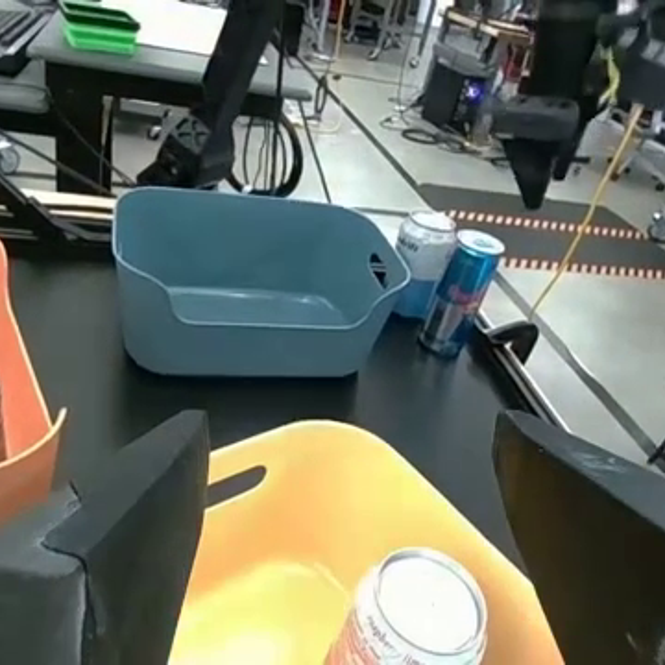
### From the blue-labelled can at (x=475, y=259) to the blue bin at (x=257, y=298): what is the 3D move in camera-relative left/right, up/down and forward/back? In millimetres, please. Count right and down and forward as positive. Format: JSON
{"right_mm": -234, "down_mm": 36, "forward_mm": 78}

### In the robot's view, is the blue-labelled can at (x=475, y=259) wider than 90 mm? Format: JSON
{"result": false}

